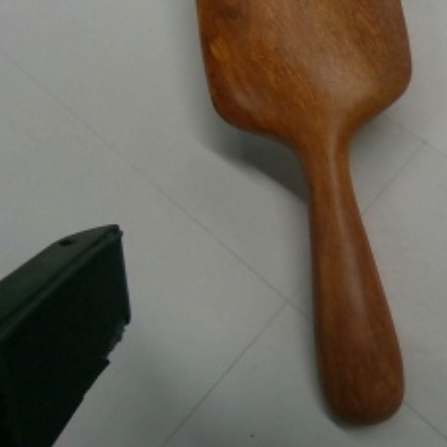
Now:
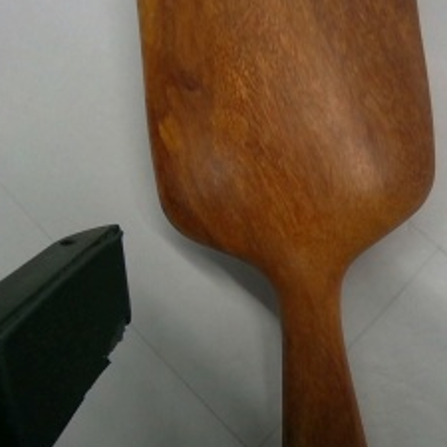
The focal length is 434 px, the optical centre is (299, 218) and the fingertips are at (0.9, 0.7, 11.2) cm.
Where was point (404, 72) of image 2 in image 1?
out of view
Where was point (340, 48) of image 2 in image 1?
out of view
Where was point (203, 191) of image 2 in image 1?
[245, 85]
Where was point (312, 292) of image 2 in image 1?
[327, 149]
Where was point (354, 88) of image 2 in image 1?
[348, 7]
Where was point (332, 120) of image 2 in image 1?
[334, 29]
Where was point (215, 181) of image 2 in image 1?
[253, 77]
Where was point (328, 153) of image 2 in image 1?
[333, 51]
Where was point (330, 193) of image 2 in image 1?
[336, 78]
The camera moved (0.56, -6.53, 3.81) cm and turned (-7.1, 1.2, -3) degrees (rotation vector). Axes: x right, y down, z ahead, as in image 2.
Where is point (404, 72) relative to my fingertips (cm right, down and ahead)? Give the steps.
Match in image 1: out of view, so can't triangulate
Estimated depth ≈ 12.3 cm
Right of the camera = (x - centre x) × depth / focal length = (404 - 299) × 12.3 / 434 = 3.0 cm
Down from the camera = (y - centre y) × depth / focal length = (72 - 218) × 12.3 / 434 = -4.1 cm
From the fingertips = (right, down, depth) - fingertips = (3.0, -4.1, 12.3) - (0.9, 0.7, 11.2) = (2.1, -4.8, 1.1) cm
Between the fingers? no
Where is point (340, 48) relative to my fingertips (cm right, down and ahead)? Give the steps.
Match in image 1: out of view, so can't triangulate
Estimated depth ≈ 11.9 cm
Right of the camera = (x - centre x) × depth / focal length = (340 - 299) × 11.9 / 434 = 1.1 cm
Down from the camera = (y - centre y) × depth / focal length = (48 - 218) × 11.9 / 434 = -4.7 cm
From the fingertips = (right, down, depth) - fingertips = (1.1, -4.7, 11.9) - (0.9, 0.7, 11.2) = (0.2, -5.4, 0.7) cm
Between the fingers? no
